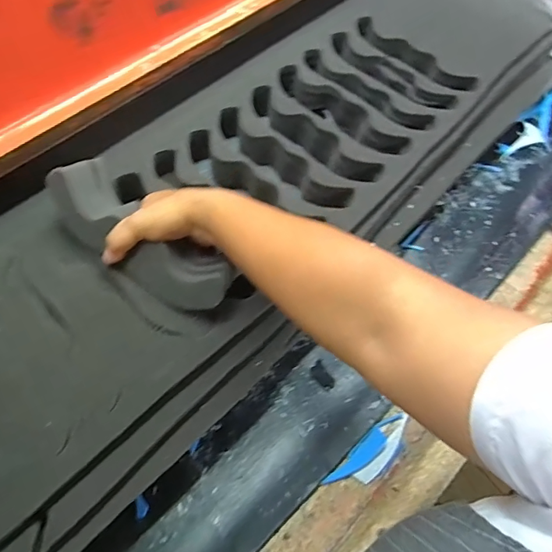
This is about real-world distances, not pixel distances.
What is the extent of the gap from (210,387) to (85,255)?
7.53 inches

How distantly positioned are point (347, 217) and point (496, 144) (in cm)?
35.4

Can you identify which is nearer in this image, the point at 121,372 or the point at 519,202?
the point at 121,372

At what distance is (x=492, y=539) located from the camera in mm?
224

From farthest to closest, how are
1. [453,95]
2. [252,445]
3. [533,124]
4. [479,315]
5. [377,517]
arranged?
[533,124] > [453,95] > [252,445] > [377,517] > [479,315]

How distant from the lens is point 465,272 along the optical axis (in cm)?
59.9

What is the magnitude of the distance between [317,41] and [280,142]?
21.3 cm

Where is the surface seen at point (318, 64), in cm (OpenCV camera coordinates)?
(6.2, -31.2, 67.1)

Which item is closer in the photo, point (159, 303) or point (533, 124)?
point (159, 303)

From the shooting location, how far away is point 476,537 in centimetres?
23.2

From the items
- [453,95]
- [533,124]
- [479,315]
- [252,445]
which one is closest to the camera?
[479,315]

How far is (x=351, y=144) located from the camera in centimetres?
59.0

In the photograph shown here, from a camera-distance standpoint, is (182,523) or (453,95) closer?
(182,523)

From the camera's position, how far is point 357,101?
23.85 inches

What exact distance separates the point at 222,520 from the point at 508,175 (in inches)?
24.51

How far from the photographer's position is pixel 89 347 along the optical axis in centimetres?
44.1

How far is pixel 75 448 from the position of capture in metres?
0.408

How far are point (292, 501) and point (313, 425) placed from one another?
0.080 metres

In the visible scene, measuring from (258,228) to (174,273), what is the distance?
0.118 m

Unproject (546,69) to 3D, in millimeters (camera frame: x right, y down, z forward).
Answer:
(447, -342, 752)

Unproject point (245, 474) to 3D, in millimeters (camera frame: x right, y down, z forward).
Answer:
(-32, 210, 483)

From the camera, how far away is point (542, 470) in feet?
0.710

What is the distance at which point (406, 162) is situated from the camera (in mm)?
589
